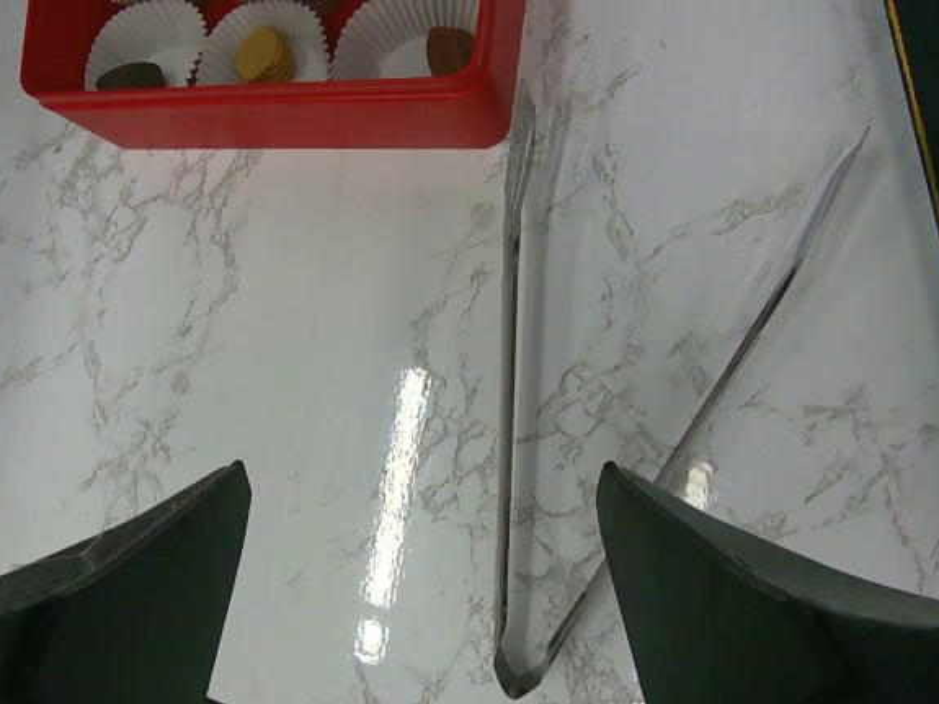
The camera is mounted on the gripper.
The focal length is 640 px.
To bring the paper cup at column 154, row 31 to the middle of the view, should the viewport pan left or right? Left.
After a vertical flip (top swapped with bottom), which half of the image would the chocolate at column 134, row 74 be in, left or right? Left.
